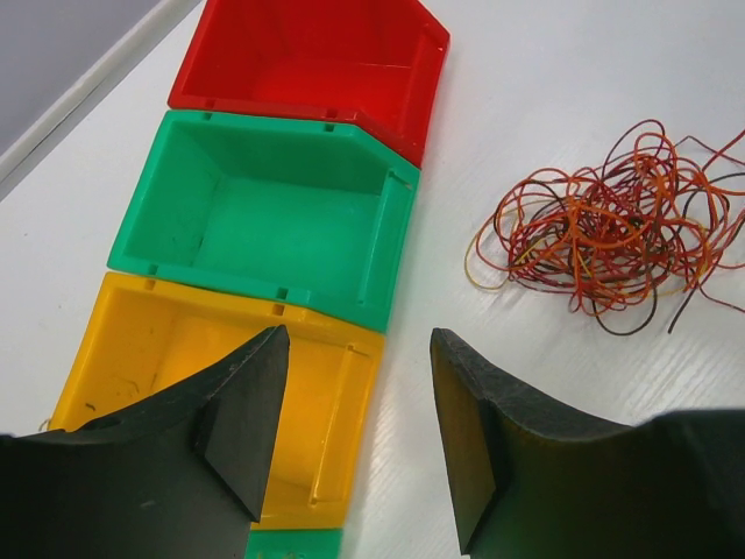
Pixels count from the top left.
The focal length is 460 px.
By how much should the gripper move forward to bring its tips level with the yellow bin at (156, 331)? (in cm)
10.0 cm from the fingertips.
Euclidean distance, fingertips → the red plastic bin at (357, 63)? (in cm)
Something like 32.2 cm.
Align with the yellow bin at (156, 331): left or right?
Left, no doubt.
